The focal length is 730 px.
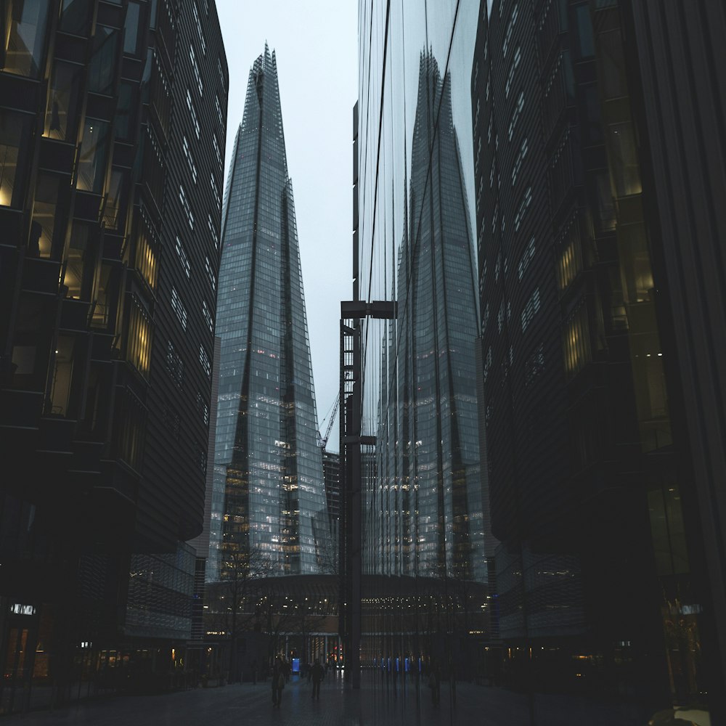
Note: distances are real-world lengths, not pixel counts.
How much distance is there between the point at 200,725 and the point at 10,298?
1333cm

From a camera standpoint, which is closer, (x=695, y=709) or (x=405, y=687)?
(x=695, y=709)

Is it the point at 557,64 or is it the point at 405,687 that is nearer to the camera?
the point at 557,64

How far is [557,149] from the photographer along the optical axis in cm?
207

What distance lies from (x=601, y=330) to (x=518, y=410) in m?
1.01

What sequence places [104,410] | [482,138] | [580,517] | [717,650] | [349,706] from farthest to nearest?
[349,706] → [104,410] → [482,138] → [580,517] → [717,650]

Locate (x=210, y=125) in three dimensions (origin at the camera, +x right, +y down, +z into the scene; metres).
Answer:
(-10.82, -16.79, 51.94)

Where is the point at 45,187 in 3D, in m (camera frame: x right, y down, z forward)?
(-9.22, -5.09, 21.30)

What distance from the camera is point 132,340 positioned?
27625 mm

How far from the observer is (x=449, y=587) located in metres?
4.66

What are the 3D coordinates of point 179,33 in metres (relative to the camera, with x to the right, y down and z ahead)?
(-10.05, -18.04, 40.19)

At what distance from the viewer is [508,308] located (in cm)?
285

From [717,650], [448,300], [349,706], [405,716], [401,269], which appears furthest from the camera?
[349,706]

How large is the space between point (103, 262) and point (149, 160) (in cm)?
655

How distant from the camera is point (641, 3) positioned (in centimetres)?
172

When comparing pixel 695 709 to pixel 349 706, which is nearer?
pixel 695 709

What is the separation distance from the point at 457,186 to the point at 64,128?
21043 mm

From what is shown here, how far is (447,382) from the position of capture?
184 inches

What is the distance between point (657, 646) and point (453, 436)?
2957 mm

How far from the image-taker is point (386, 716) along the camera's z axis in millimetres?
10680

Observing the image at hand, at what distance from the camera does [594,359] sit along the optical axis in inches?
69.8

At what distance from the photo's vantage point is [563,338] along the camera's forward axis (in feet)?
6.66

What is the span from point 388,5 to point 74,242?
15233 mm
